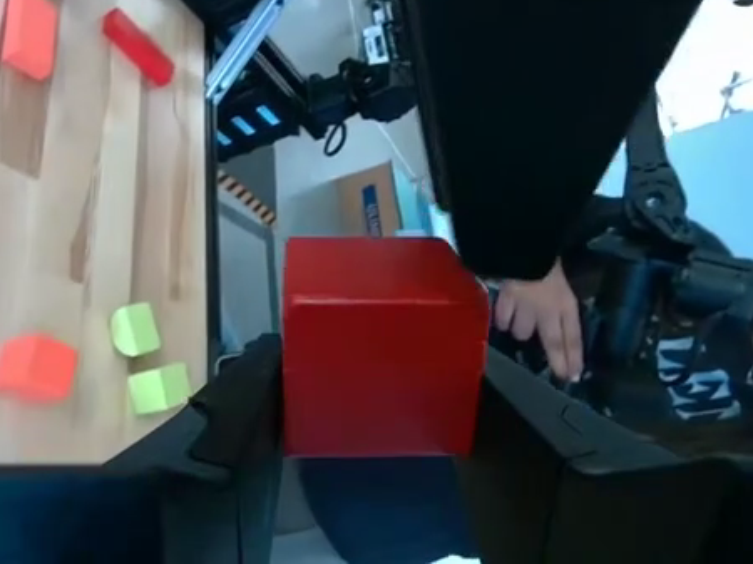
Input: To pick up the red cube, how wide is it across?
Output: 3.1 centimeters
